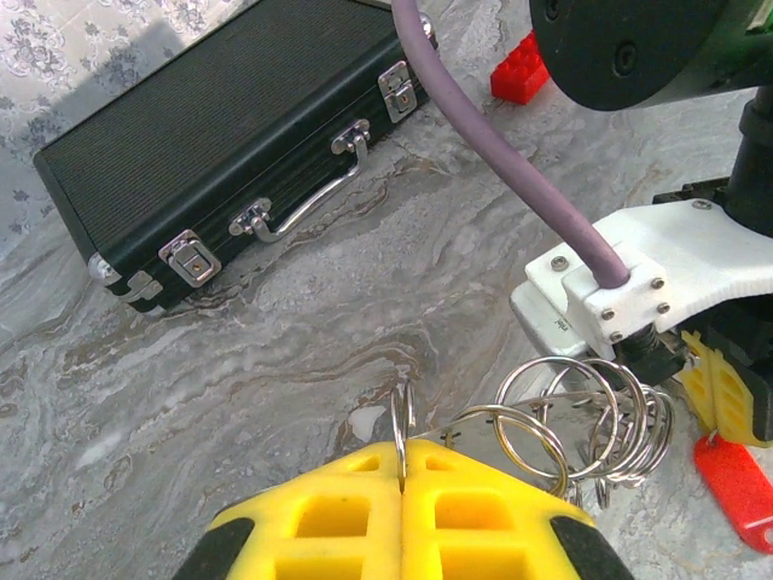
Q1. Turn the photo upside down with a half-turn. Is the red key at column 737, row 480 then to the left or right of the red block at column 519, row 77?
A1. Left

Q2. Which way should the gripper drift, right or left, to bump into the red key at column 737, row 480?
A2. Right

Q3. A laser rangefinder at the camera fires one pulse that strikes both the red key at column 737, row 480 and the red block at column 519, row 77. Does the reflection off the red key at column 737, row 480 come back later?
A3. No

